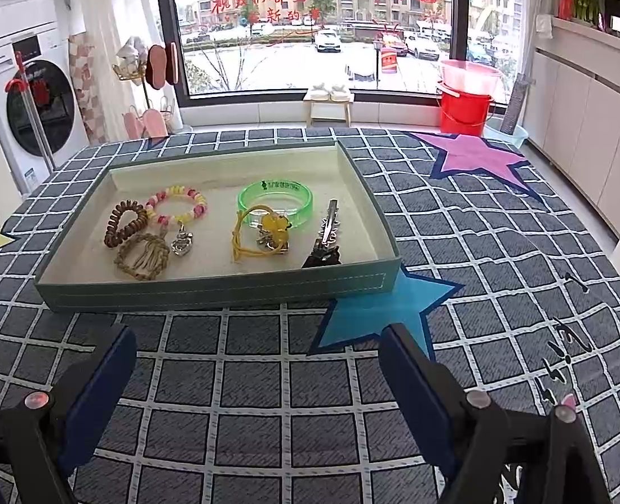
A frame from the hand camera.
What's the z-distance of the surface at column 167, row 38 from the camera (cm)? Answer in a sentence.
Along the camera's viewing axis, the surface at column 167, row 38 is 167.9 cm out.
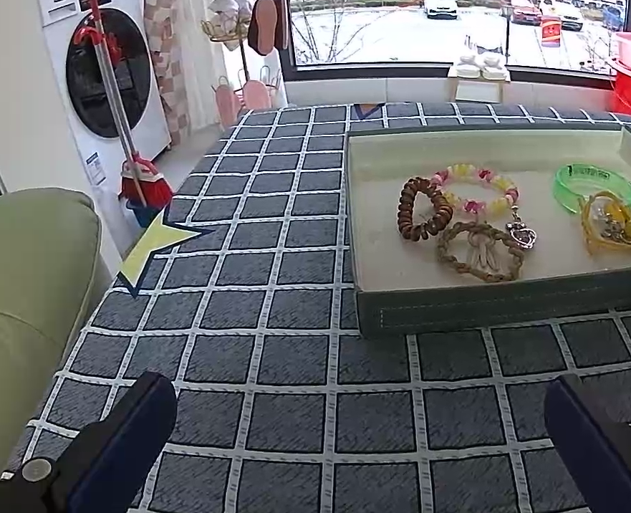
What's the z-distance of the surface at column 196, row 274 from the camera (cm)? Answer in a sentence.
Along the camera's viewing axis, the surface at column 196, row 274 is 31.0 cm out.
